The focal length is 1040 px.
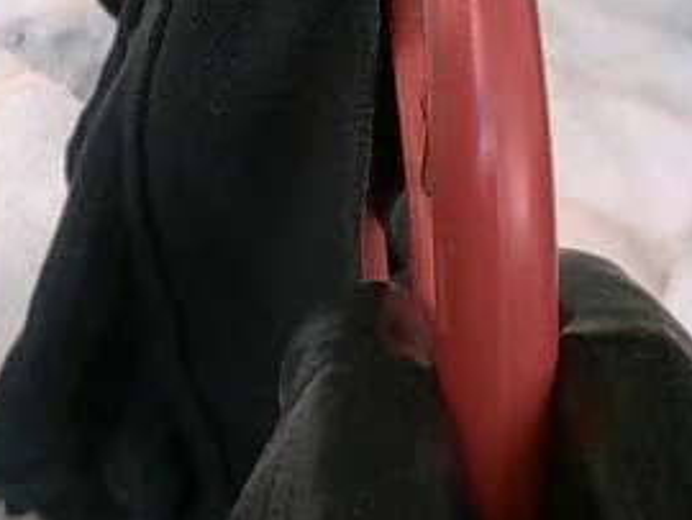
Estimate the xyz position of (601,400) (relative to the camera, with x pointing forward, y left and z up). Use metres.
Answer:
(0.067, -0.017, -0.009)

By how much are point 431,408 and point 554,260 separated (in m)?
0.014

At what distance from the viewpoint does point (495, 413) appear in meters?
0.069

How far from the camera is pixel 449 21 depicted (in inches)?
2.80

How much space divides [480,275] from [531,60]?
0.051ft

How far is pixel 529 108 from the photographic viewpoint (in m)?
0.071

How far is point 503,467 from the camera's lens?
69mm

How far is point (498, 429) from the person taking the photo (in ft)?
0.228

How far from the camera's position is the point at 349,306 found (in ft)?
0.264

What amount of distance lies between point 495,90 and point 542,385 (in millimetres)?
20

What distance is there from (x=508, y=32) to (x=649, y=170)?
0.926m

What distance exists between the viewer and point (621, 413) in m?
0.065

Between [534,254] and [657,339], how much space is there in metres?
0.011

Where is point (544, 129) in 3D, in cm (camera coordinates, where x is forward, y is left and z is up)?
(7.2, -1.4, 0.9)

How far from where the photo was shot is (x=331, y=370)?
0.071 m

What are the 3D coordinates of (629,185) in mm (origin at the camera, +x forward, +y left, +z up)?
(945, -258, 67)

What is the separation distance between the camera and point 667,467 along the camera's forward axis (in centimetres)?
6.1
